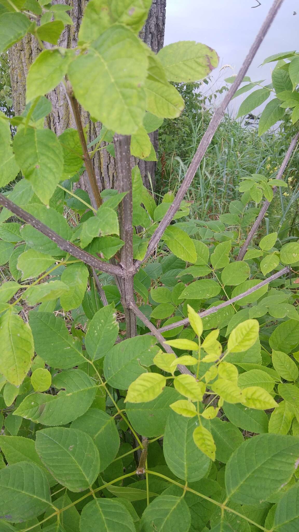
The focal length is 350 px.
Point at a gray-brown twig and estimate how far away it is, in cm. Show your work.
Pixel: (229, 301)
Opposite edges: (159, 332), (288, 270)
Apparent span = sqrt((288 - 159)**2 + (332 - 270)**2) = 143 px
Actual span ~ 24.9 cm
Distance from the camera = focal length * actual span / apparent span = 350 * 24.9 / 143 = 60.9 cm
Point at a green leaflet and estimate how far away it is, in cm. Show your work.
Pixel: (113, 80)
Opposite edges: (108, 28), (117, 132)
Apparent span = sqrt((117 - 108)**2 + (132 - 28)**2) = 104 px
Actual span ~ 8.6 cm
Distance from the camera = focal length * actual span / apparent span = 350 * 8.6 / 104 = 28.9 cm
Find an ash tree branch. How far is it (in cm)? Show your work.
Pixel: (126, 228)
Opposite edges: (122, 136), (130, 337)
Apparent span = sqrt((130 - 122)**2 + (337 - 136)**2) = 201 px
Actual span ~ 26.9 cm
Distance from the camera = focal length * actual span / apparent span = 350 * 26.9 / 201 = 46.8 cm
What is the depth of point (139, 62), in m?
0.29
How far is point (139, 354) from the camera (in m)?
0.54
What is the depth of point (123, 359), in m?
0.55
